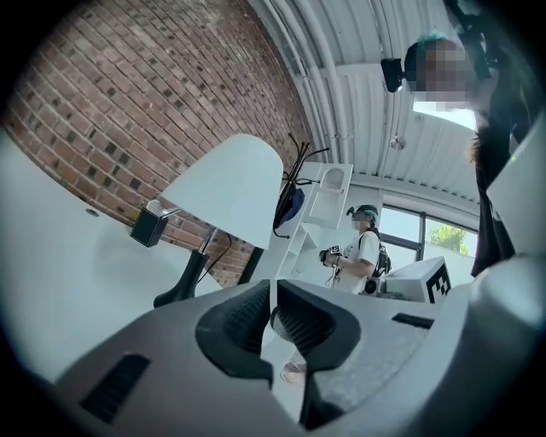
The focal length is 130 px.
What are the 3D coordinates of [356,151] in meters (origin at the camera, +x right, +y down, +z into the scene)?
(1.391, -1.112, 1.858)

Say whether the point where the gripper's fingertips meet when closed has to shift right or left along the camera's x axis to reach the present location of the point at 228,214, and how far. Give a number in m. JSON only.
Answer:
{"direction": "left", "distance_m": 0.064}

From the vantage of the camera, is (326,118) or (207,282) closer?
(207,282)

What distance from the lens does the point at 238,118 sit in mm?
705

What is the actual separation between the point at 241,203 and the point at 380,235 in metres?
2.736

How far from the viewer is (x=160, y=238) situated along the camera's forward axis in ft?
1.697

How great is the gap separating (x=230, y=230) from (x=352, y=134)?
2.311m

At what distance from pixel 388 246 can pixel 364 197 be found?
1.007m

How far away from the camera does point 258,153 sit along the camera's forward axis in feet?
0.641

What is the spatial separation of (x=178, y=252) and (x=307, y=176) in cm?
118.1

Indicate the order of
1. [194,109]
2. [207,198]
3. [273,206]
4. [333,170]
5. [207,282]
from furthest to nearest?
[333,170], [194,109], [207,282], [273,206], [207,198]

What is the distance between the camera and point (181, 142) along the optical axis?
1.628 feet

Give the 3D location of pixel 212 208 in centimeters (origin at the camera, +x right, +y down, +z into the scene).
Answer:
(-7.2, -0.9, 14.4)

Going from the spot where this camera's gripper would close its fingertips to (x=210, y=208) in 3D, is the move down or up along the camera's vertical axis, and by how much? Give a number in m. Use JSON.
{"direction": "up", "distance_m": 0.063}

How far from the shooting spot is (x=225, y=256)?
0.891 meters

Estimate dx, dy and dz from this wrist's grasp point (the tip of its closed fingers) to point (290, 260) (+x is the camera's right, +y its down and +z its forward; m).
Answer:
(0.145, 0.370, 1.087)

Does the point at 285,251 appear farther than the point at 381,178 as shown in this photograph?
No

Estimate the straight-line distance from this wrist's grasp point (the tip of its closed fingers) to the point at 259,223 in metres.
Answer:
0.094

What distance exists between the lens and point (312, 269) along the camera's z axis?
6.072 feet

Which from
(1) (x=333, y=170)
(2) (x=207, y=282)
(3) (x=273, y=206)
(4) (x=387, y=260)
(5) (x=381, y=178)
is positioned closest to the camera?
(3) (x=273, y=206)

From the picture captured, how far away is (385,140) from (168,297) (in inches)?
99.96

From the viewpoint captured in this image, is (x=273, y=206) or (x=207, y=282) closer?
(x=273, y=206)

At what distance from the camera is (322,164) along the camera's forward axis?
121.3cm

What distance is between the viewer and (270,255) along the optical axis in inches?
39.96

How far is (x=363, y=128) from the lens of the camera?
1439mm

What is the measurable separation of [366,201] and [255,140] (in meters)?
2.551

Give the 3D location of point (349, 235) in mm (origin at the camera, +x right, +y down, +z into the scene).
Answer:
(1227, 305, 1943)
